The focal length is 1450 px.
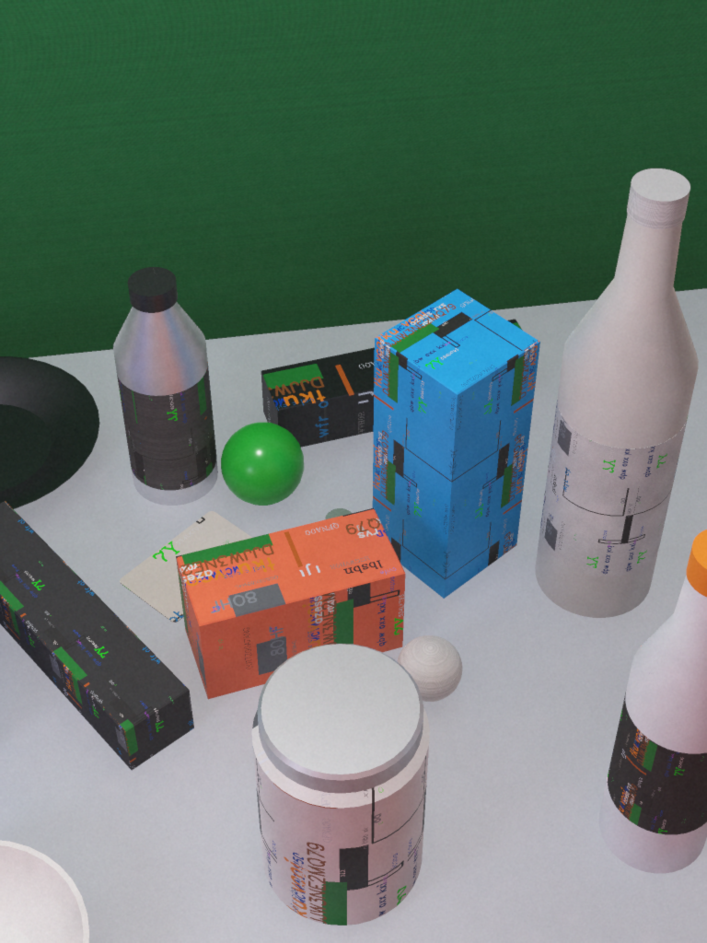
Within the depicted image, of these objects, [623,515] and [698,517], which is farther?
[698,517]

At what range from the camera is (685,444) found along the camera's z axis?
3.424ft

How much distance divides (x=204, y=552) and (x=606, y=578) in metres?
0.249

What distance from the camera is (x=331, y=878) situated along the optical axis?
73.9 centimetres

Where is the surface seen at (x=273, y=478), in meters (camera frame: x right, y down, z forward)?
(-0.053, 0.005, 0.964)

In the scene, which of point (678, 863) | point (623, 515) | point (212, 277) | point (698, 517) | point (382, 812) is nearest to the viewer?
point (382, 812)

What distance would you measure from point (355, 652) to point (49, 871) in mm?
202

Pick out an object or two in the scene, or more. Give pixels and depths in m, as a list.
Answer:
- jar (341, 783): 0.683 m

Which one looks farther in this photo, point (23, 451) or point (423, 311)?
point (23, 451)

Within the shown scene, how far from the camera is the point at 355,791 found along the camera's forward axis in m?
0.689

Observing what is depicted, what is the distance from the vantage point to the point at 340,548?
87.6cm

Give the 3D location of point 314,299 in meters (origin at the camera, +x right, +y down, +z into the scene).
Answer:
(-0.034, -0.150, 1.266)

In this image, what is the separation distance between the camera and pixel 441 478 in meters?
0.871

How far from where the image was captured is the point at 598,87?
116.2 cm

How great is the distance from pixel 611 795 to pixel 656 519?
0.586 ft

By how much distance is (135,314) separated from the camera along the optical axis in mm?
910

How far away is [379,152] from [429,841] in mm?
586

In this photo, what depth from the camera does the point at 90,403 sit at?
41.17 inches
